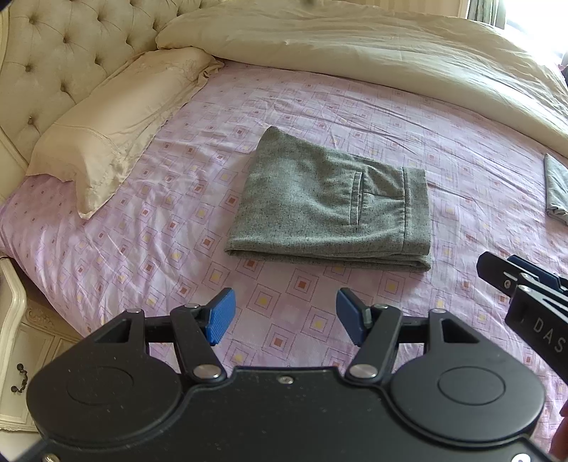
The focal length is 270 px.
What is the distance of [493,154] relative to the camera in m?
0.46

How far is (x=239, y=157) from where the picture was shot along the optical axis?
48.8 cm

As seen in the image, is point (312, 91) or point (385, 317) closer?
point (385, 317)

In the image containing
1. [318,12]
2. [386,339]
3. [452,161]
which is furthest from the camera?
[318,12]

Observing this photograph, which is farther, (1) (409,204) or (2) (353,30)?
(2) (353,30)

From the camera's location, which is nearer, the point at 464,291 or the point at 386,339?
the point at 386,339

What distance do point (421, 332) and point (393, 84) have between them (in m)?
0.72

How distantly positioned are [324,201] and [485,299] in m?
0.30

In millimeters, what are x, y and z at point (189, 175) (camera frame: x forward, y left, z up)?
(478, 187, 112)

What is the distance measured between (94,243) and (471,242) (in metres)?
0.69

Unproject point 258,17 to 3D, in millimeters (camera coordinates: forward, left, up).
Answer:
(748, 104, 811)

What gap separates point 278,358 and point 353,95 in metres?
0.60

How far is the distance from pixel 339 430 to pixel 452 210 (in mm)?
453

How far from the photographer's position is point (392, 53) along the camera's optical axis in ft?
2.00

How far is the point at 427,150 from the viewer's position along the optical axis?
470mm

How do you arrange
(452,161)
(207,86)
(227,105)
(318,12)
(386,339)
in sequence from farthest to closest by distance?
1. (318,12)
2. (207,86)
3. (227,105)
4. (452,161)
5. (386,339)

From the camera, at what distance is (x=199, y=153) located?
507 millimetres

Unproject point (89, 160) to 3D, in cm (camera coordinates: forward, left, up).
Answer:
(44.8, 43.3, 15.9)

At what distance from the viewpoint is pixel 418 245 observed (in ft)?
1.02

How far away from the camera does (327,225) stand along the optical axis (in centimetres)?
34.8

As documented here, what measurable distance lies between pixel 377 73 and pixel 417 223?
0.50m

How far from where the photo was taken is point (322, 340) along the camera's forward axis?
0.31 m

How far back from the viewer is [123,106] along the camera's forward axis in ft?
1.71
